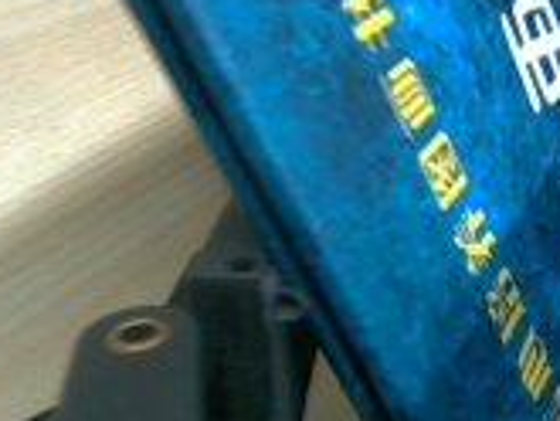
Checking: how far is the point at (208, 168) from my camera right now (centimetres)? Reply in plain English.
I'd estimate 17.0 cm.
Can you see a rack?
No.
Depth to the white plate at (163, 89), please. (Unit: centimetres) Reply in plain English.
I don't see the white plate anywhere in the frame.
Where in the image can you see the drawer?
I can't tell, because I don't see any drawer.
If you stretched a string from the point at (378, 32) straight to the point at (201, 171), how long would it be (centimetres)? Reply in plain English.
approx 9.3 cm
Locate a book with one point.
(449, 1)
